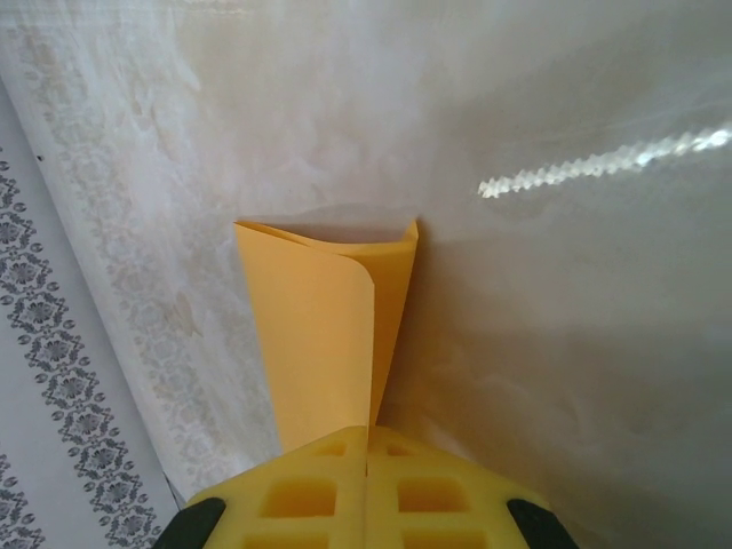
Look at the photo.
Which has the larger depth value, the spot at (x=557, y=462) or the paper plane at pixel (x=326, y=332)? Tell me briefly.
The paper plane at pixel (x=326, y=332) sits farther back.
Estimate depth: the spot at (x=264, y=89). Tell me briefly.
It's 11.1 centimeters away.
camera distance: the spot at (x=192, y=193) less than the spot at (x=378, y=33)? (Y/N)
N
